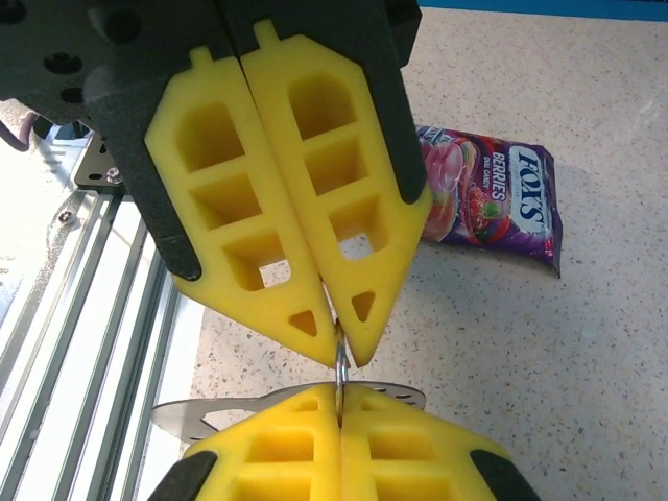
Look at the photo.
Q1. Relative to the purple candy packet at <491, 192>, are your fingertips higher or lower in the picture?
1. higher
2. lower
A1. 2

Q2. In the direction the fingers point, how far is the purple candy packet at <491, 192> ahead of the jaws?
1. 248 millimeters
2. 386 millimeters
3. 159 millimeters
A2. 1

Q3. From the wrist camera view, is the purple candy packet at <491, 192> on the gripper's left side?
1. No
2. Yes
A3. 1

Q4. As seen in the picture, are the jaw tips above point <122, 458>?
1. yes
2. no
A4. 1

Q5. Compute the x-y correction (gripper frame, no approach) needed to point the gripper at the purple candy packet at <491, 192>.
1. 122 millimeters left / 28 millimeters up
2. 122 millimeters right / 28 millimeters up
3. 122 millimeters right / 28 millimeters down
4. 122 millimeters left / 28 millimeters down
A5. 3

